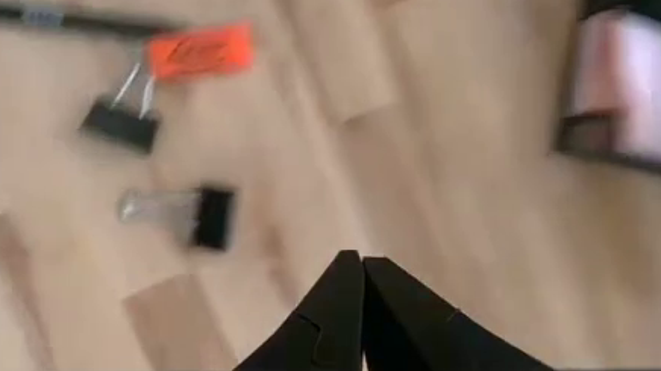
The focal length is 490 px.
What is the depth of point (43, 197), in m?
0.240
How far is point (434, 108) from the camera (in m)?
0.271
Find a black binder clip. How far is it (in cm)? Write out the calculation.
Location: (194, 212)
Edges: (118, 204), (231, 220)
Apparent size = √((231 - 118)² + (220 - 204)²) = 114 px
Physical size ≈ 5.7 cm
Distance = focal length × physical size / apparent size = 490 × 5.7 / 114 = 24.5 cm
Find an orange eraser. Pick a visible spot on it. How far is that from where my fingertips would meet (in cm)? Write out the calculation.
Where the fingertips would meet: pixel (367, 266), depth ≈ 10.9 cm
Orange eraser: pixel (200, 52), depth ≈ 24.6 cm
Forward = object depth - fingertip depth = 24.6 - 10.9 = 13.7 cm
Right of the fingertips ≈ -7.0 cm
Down from the fingertips ≈ -8.4 cm
Distance = √(forward² + right² + down²) = √(13.7² + (-7.0)² + (-8.4)²) = 17.5 cm
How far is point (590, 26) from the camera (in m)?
0.282
